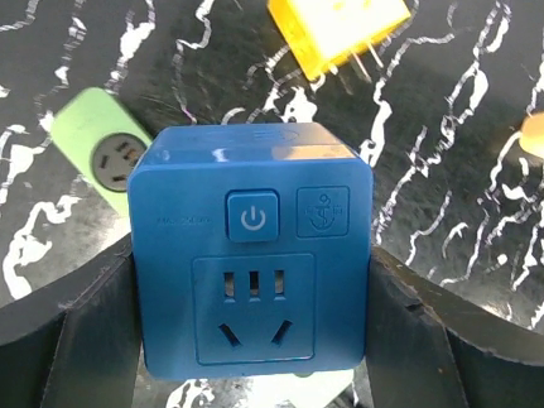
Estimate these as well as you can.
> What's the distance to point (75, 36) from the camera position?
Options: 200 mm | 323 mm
323 mm
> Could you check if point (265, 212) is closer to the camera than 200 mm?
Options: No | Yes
Yes
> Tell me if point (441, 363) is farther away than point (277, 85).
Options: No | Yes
No
